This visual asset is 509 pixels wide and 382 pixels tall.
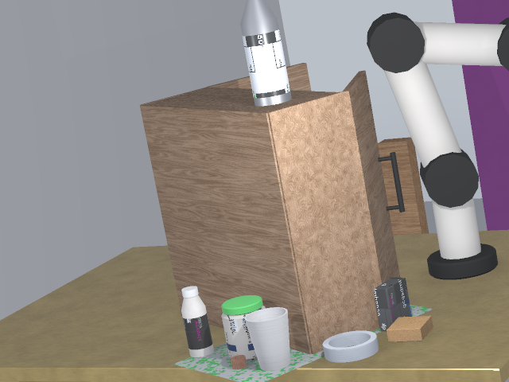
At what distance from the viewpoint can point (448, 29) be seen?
9.596 feet

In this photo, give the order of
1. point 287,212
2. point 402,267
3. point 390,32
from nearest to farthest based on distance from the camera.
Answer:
point 287,212 → point 390,32 → point 402,267

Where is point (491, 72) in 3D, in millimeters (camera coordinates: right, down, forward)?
(619, -309, 3915)

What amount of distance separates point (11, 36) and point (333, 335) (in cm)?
341.8

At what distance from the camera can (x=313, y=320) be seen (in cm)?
268.5

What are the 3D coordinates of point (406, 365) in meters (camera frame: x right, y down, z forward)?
(0.257, 0.297, 2.542)

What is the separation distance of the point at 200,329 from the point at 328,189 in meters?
0.36

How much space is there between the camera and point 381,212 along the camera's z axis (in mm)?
2863

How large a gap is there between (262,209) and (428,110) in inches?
17.65

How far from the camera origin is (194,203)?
291.3 cm

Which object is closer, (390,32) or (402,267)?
(390,32)

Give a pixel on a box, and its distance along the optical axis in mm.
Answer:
(409, 329), 2657 mm

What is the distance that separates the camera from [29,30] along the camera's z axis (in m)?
5.93

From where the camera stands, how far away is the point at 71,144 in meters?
6.13

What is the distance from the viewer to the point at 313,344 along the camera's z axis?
269.0cm

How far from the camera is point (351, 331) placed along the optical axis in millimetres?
2701

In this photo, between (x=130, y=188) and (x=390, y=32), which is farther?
(x=130, y=188)

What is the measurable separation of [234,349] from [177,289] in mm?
384
